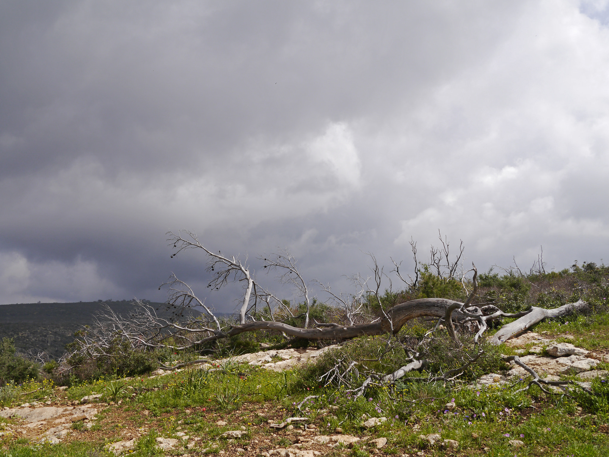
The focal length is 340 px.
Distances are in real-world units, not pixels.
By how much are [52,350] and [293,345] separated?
2354 cm

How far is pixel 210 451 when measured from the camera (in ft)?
15.4

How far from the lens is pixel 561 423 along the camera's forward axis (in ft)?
14.6

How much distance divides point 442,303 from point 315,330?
15.8 feet

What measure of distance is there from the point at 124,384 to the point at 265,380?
3928 mm

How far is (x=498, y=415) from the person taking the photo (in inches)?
193

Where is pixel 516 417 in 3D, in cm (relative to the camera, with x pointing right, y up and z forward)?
(297, -266, 478)

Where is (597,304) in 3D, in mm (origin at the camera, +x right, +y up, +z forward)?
(9919, -2574, 11547)

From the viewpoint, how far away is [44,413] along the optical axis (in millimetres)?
7457

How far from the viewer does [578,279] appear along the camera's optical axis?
1625 cm

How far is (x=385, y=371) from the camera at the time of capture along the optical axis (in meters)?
7.28

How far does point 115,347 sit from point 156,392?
511 cm

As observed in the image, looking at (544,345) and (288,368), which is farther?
(288,368)

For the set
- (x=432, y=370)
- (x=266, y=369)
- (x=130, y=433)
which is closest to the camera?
(x=130, y=433)

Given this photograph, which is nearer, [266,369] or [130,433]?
[130,433]

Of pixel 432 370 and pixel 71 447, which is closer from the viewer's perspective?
pixel 71 447

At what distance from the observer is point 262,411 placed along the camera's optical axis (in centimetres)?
626

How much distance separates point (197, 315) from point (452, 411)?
1275 cm

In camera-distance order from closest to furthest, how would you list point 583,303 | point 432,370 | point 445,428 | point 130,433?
1. point 445,428
2. point 130,433
3. point 432,370
4. point 583,303

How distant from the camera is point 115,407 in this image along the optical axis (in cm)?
741

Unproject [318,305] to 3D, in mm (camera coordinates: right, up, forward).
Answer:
(721, -3957, 17406)

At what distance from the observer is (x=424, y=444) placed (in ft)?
14.2

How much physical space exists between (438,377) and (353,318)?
8.79m
